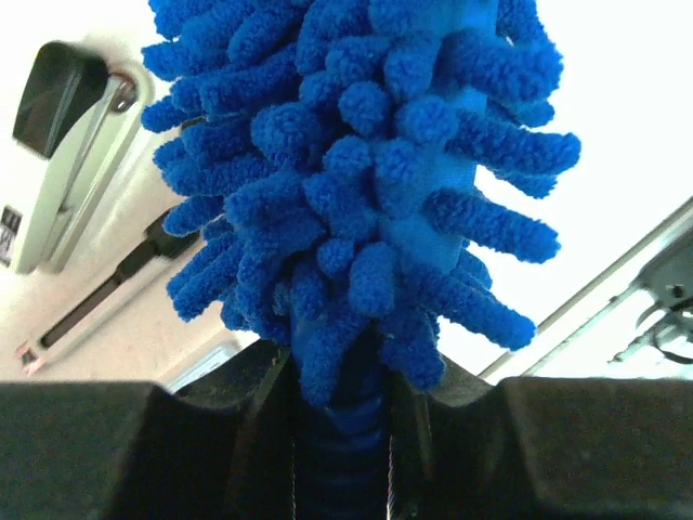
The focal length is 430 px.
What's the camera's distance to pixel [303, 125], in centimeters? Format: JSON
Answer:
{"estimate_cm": 7.9}
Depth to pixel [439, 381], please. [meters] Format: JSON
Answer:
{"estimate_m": 0.081}
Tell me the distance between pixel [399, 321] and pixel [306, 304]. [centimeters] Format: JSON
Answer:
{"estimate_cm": 1.9}
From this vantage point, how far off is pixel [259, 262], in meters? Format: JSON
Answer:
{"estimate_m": 0.084}
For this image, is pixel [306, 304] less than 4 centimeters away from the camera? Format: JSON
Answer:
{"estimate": false}
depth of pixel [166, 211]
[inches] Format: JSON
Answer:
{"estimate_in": 10.8}
